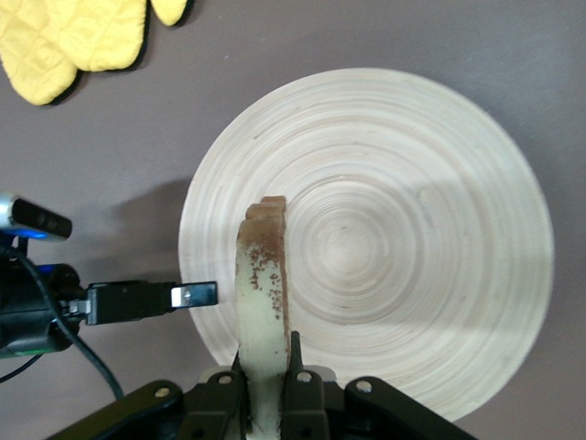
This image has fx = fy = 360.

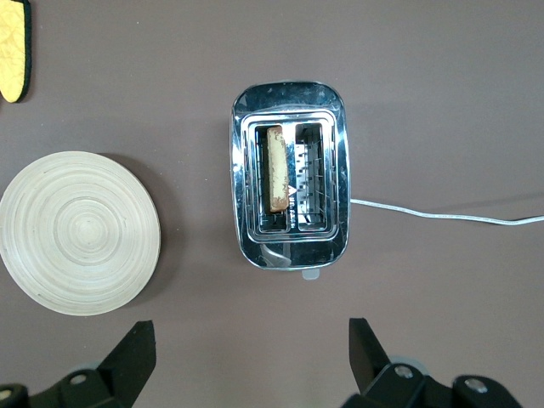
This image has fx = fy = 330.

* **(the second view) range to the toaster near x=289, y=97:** 41.5 centimetres
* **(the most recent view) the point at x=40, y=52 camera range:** 59.8 centimetres
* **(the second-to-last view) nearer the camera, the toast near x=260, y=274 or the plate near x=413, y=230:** the toast
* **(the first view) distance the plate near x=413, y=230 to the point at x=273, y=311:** 20.9 centimetres
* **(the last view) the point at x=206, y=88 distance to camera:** 59.5 centimetres
